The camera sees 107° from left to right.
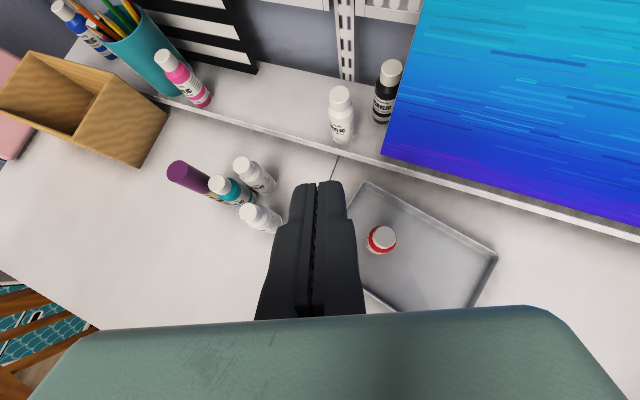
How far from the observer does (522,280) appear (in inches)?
12.76

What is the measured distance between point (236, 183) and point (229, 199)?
0.025 metres

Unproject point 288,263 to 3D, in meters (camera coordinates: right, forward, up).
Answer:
(-0.009, 0.072, -0.019)

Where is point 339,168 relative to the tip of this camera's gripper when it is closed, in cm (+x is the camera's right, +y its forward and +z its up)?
(3.2, 26.7, 3.6)

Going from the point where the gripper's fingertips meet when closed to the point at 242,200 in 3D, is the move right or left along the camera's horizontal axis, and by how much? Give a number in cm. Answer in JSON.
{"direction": "left", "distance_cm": 11.8}

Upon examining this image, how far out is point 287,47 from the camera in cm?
41.7

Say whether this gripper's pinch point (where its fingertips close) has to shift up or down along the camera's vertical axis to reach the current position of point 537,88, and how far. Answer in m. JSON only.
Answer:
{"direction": "up", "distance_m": 0.088}

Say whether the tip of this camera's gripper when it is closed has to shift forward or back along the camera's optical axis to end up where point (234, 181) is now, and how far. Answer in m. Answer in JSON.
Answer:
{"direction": "forward", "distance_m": 0.206}

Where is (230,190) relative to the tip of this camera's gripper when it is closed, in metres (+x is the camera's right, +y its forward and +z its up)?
(-0.124, 0.198, -0.003)

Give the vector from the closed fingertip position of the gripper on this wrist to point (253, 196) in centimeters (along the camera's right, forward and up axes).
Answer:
(-10.9, 25.8, -1.1)

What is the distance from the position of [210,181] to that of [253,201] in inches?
3.47

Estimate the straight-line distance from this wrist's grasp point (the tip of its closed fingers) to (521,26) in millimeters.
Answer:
218

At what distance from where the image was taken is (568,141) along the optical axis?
0.246 m

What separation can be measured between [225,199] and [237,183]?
1.10 inches

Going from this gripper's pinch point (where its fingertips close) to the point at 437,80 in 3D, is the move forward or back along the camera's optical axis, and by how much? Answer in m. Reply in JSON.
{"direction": "forward", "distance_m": 0.117}

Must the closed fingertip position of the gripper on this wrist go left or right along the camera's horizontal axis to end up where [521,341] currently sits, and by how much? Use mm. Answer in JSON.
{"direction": "right", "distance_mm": 27}

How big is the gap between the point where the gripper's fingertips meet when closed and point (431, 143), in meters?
0.231

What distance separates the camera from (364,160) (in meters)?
0.365

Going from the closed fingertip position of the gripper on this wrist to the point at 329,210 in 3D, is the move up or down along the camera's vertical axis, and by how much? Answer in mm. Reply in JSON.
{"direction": "down", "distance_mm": 20}

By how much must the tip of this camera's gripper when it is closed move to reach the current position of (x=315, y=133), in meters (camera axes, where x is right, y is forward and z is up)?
(-0.008, 0.250, 0.090)
